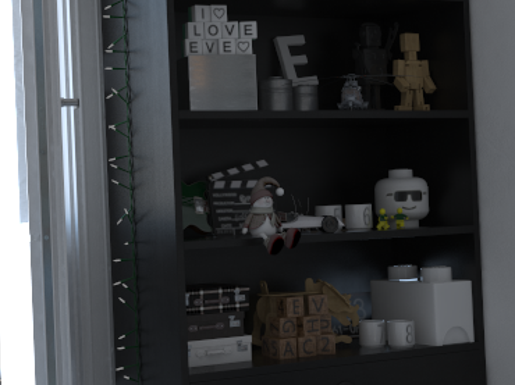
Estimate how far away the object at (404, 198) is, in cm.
331.0
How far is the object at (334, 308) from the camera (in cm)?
323.3
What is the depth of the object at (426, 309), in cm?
330.8
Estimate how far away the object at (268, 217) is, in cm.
292.7
